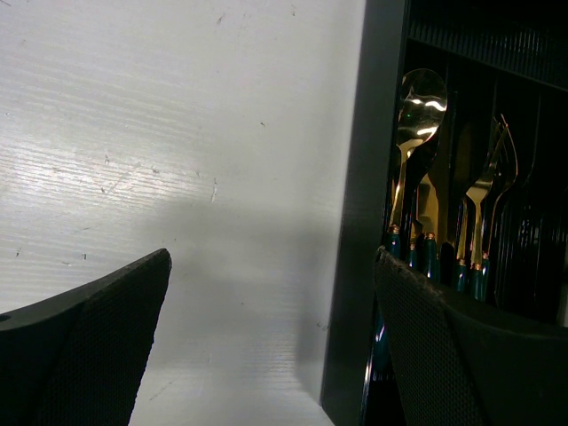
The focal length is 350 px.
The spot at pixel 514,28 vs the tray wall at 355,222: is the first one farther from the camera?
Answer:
yep
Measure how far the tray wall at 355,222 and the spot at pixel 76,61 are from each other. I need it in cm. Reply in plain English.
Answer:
It comes to 18.7 cm.
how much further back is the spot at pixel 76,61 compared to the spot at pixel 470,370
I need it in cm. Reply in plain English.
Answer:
It's 12.4 cm deeper.
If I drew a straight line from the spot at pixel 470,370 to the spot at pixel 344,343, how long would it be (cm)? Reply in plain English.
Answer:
It comes to 15.6 cm.
